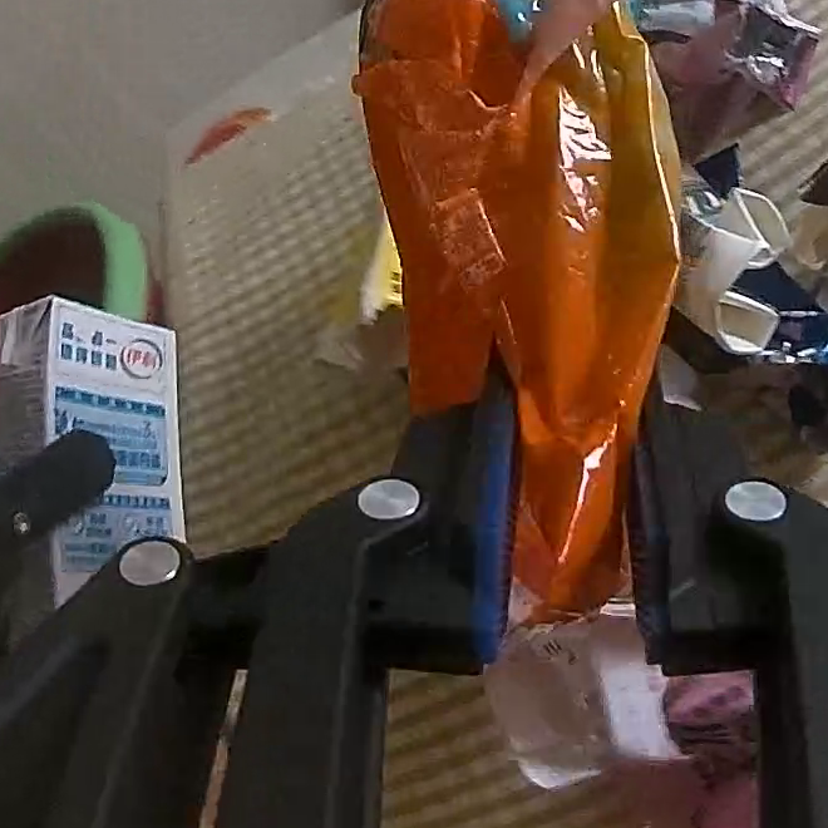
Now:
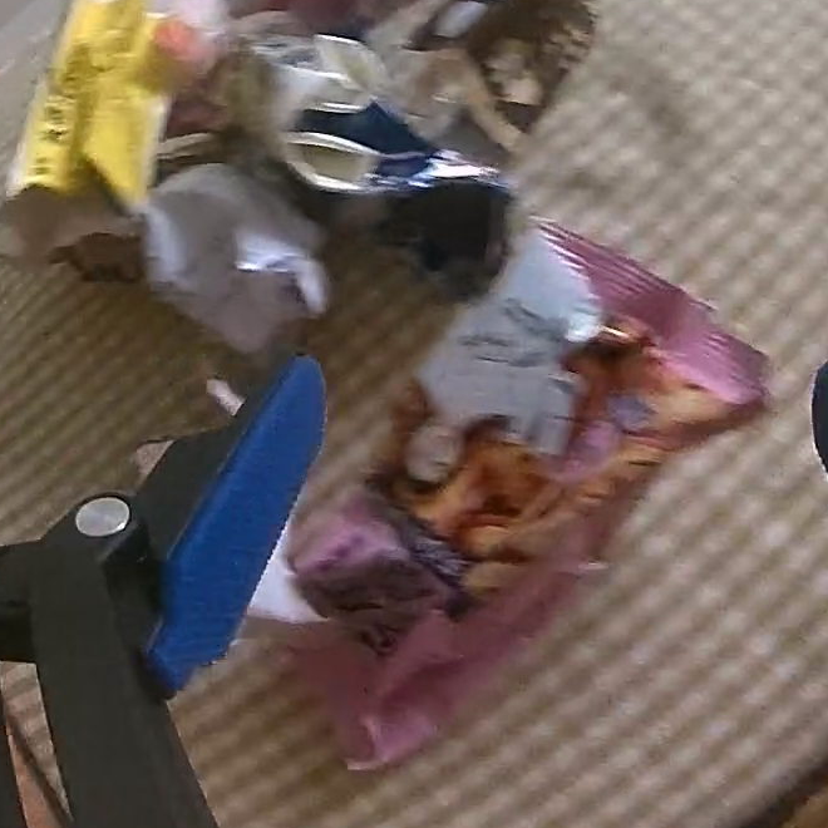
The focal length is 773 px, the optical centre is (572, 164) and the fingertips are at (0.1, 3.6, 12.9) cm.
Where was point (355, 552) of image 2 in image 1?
[731, 701]
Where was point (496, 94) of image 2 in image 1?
out of view
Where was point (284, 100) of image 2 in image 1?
[711, 263]
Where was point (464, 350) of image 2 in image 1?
out of view
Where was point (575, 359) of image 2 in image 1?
out of view
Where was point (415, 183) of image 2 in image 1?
out of view
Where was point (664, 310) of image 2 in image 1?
out of view
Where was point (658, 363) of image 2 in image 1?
out of view
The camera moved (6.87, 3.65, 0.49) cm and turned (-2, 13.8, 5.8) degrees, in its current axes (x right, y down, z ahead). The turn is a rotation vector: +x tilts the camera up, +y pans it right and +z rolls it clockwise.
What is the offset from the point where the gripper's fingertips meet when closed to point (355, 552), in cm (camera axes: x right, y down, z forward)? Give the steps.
Same point in image 1: (731, 701)
Lens distortion: too large to triangulate
Depth by eye ~ 16.4 cm
Right of the camera ~ -5.2 cm
Down from the camera ~ 9.3 cm
From the fingertips = (right, down, depth) - fingertips = (-5.2, 9.3, 16.4) - (0.1, 3.6, 12.9) = (-5.3, 5.7, 3.5) cm
Between the fingers? no
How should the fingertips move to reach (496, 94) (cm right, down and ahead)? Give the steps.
Same point in image 1: out of view, so can't triangulate
Depth by eye ~ 26.0 cm
Right of the camera = (x - centre x) * depth / focal length = (496 - 572) * 26.0 / 773 = -2.6 cm
Down from the camera = (y - centre y) * depth / focal length = (94 - 164) * 26.0 / 773 = -2.4 cm
From the fingertips = (right, down, depth) - fingertips = (-2.6, -2.4, 26.0) - (0.1, 3.6, 12.9) = (-2.7, -6.0, 13.1) cm
Between the fingers? no
